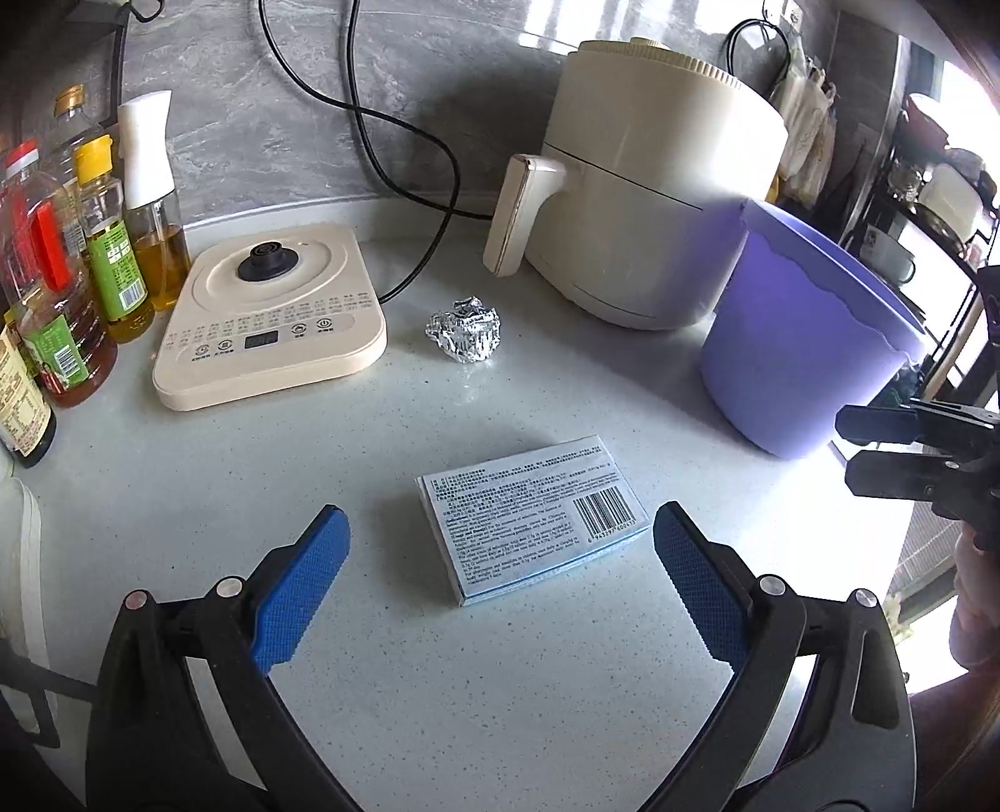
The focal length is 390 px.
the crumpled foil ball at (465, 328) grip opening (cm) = 4.4
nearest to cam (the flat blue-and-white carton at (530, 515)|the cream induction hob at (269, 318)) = flat blue-and-white carton
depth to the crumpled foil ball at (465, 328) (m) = 0.247
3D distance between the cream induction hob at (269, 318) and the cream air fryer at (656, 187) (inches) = 11.7
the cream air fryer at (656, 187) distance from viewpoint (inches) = 9.5
